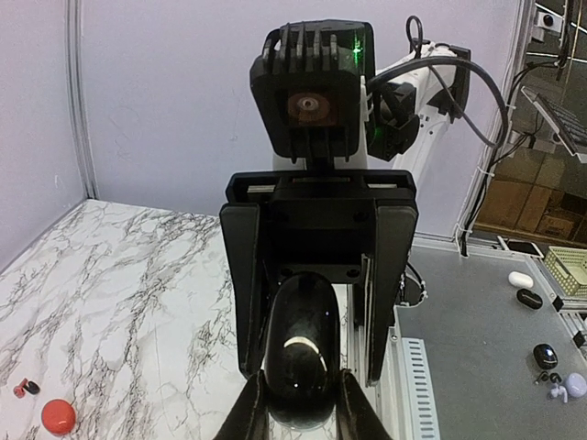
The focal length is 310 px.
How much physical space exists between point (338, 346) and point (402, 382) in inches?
14.62

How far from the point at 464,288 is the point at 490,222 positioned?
2.309m

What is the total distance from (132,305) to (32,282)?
245mm

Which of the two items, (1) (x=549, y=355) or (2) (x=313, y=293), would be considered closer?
(2) (x=313, y=293)

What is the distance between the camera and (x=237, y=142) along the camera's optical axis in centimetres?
67.0

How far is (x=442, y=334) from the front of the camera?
464mm

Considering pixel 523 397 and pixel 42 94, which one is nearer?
pixel 523 397

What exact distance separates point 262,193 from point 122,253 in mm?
523

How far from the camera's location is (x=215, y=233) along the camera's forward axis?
648mm

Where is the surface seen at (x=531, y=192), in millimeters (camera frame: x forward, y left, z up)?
(2225, -2075, 299)

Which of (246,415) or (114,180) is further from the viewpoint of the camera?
(114,180)

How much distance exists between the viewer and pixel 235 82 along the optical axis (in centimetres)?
59.9

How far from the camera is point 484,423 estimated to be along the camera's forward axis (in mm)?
320

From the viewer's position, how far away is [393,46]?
51.9 cm

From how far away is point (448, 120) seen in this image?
419 millimetres

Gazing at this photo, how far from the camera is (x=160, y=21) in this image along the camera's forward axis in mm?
534

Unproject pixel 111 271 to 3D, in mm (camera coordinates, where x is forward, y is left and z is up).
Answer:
(508, 354, -86)

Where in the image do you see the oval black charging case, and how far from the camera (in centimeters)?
(298, 348), 8.4 centimeters
